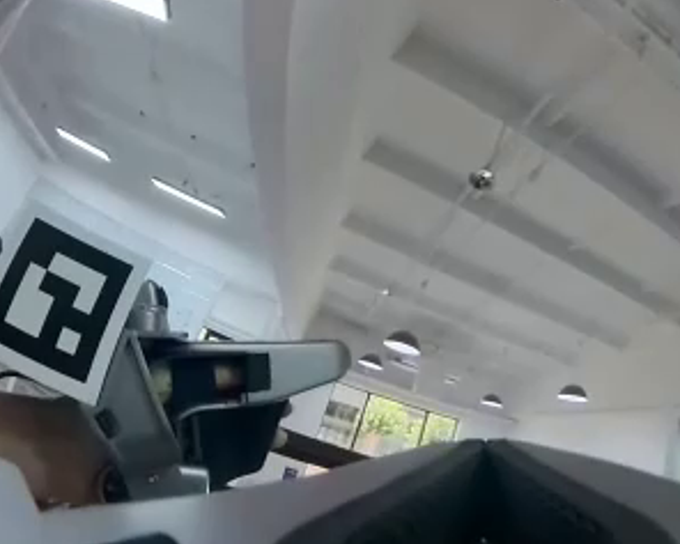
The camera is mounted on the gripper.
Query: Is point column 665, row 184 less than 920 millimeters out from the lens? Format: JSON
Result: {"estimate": false}
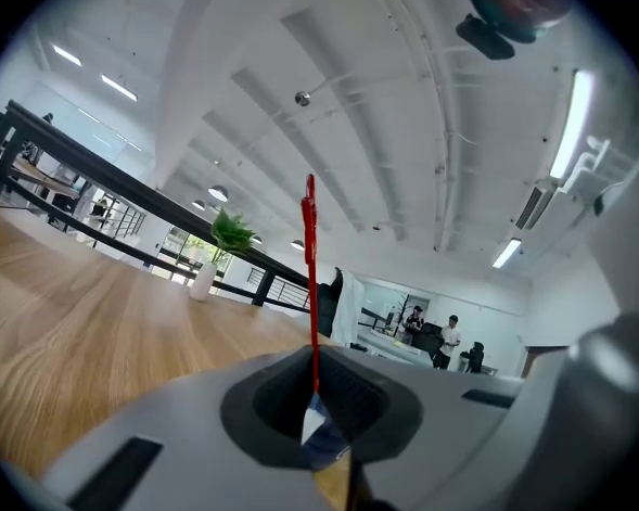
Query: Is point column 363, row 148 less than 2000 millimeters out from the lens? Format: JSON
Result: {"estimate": false}
